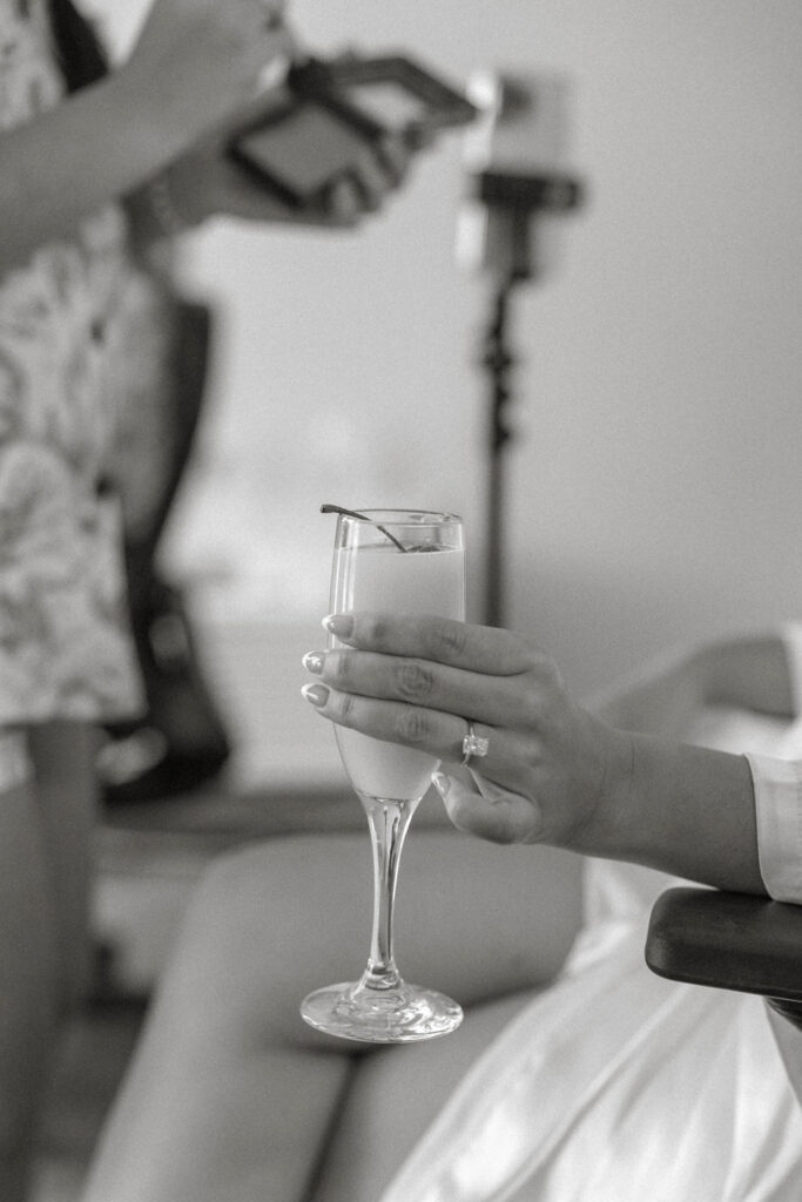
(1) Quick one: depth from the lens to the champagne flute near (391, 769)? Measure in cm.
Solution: 74.7
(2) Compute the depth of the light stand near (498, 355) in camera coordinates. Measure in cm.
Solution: 166.3
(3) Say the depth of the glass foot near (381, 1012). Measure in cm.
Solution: 74.9
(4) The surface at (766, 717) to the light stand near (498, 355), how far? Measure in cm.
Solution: 57.6
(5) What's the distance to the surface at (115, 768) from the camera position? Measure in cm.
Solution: 186.0
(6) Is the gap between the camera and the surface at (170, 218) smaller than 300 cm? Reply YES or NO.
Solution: YES
